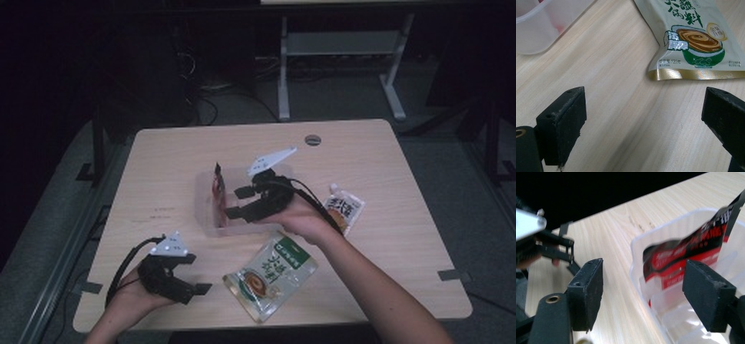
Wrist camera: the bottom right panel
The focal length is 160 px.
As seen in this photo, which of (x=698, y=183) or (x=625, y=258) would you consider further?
(x=698, y=183)

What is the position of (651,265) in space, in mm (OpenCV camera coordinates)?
(21, 7, 153)

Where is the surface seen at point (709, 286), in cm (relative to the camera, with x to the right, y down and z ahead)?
(3.7, 1.3, 7.4)

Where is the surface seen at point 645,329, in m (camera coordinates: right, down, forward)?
(0.021, 0.100, 0.215)

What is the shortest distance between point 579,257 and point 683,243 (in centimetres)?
24.0

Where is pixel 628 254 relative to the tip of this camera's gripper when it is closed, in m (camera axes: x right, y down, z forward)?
(-0.011, -0.013, 0.195)

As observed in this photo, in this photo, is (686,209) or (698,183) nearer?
(686,209)

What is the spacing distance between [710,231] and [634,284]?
4.27 inches

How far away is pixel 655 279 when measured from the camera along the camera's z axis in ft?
0.57

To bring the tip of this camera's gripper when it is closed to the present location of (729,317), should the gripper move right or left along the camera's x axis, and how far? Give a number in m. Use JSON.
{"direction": "right", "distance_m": 0.037}

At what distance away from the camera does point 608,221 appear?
39.3 cm

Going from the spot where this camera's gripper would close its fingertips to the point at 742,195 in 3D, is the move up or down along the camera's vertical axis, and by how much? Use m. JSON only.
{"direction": "up", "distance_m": 0.063}

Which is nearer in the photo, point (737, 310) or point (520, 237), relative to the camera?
point (737, 310)

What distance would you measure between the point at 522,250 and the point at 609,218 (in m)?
0.24

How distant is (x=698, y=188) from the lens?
16.12 inches

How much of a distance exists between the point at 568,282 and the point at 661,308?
17.8cm

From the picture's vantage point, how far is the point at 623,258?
303 mm

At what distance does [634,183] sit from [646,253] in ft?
2.65

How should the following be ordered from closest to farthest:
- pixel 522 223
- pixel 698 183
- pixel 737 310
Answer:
pixel 737 310, pixel 522 223, pixel 698 183

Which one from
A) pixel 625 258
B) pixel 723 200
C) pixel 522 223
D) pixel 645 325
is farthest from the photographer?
pixel 723 200

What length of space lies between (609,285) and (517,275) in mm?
1282

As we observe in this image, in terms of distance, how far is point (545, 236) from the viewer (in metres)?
0.21

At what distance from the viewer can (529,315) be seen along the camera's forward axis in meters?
0.26

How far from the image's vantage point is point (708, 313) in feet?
0.25

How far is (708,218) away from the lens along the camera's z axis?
21.4 cm

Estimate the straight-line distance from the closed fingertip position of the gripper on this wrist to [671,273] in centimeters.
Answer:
7.3

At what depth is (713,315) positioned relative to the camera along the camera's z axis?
72 mm
